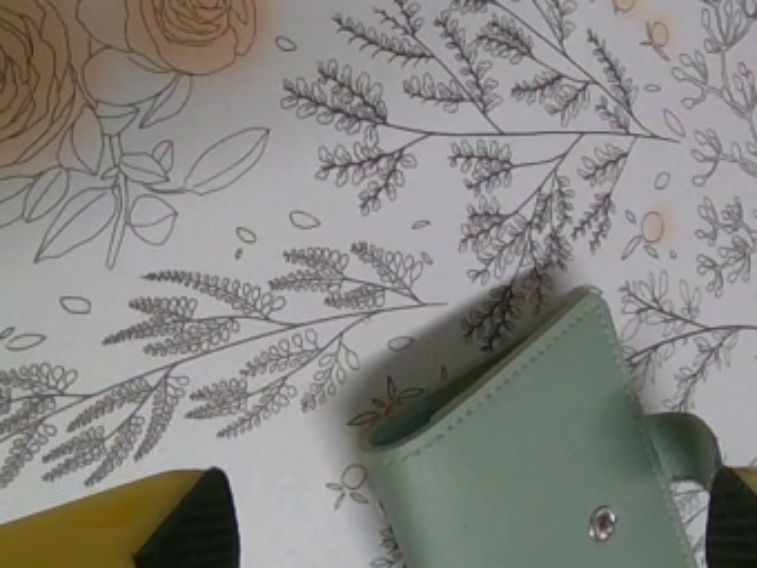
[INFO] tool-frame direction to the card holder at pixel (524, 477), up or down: down
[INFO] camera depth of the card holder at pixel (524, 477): 198 mm
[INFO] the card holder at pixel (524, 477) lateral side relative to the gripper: right
